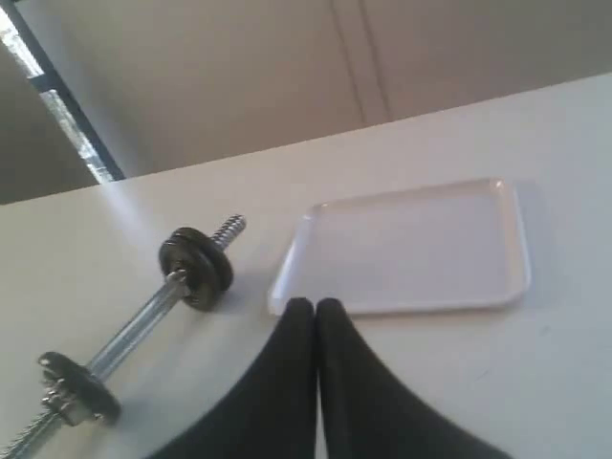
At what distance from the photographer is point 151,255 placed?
0.688 meters

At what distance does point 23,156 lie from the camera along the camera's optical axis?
159.7 cm

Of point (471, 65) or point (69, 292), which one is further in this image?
point (471, 65)

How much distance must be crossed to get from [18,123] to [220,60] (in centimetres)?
74.7

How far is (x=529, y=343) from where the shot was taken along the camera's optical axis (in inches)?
14.95

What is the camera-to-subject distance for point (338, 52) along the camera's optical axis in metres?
1.128

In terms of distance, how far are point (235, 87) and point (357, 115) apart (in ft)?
1.109

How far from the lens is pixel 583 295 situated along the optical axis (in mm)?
402

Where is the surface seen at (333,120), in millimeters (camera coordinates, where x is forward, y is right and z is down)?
(1248, 76, -242)

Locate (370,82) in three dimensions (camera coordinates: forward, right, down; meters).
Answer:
(1.134, 0.158, -0.311)

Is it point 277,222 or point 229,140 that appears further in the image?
point 229,140

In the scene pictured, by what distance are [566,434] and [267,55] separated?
1066 millimetres

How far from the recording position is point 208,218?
0.726 meters

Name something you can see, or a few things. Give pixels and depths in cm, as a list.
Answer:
- tray (410, 253): 51.0 cm

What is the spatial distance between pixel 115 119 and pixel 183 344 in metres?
1.140

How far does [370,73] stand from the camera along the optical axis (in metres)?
1.121

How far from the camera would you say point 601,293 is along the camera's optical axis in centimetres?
39.8

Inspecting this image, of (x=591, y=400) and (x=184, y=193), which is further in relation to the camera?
(x=184, y=193)
